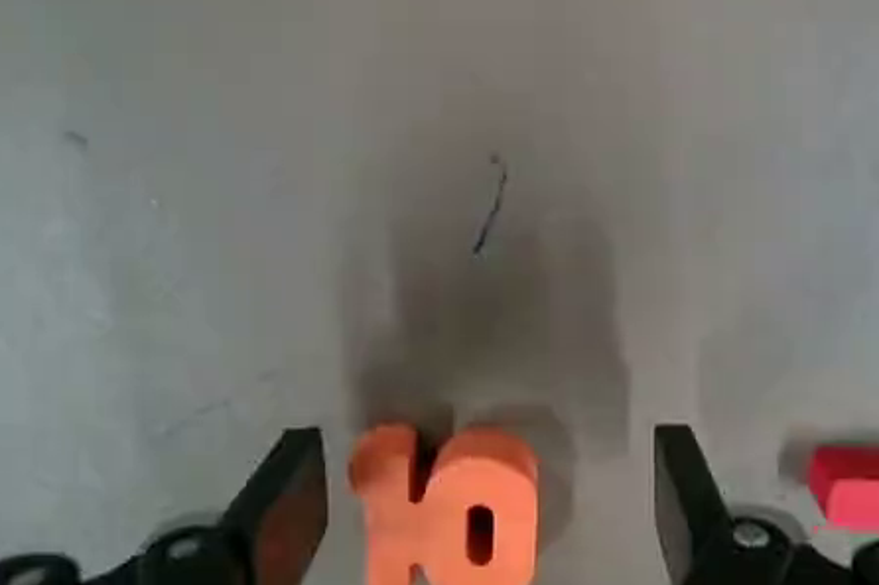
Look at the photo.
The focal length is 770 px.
> Calculate the tool-frame translation, excluding approach, that aligns the gripper with the red block @ x=870, y=489. [centimeters]
7.8 centimetres right; 0.9 centimetres down
